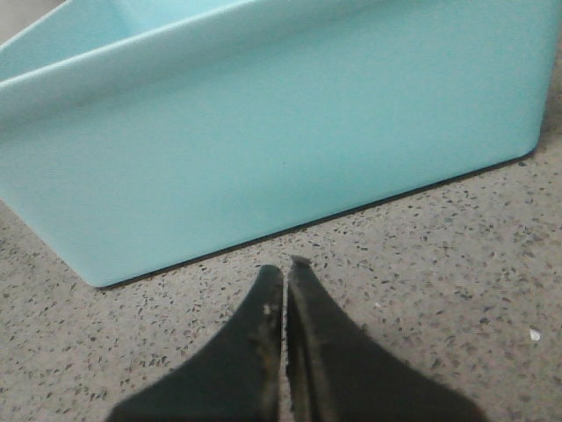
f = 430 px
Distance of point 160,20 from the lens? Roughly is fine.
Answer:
Maybe 412 millimeters.
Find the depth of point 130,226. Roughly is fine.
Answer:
Around 180 millimeters.
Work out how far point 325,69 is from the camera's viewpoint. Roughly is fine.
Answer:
Estimated at 151 millimeters.
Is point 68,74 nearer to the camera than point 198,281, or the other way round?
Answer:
Closer: point 68,74
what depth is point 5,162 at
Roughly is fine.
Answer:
Estimated at 156 millimeters.
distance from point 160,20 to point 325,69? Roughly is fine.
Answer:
The distance is about 315 millimeters.
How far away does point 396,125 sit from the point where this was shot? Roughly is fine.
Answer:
It's about 169 millimeters away.
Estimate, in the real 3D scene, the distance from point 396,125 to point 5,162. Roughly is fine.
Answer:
I get 145 millimeters.
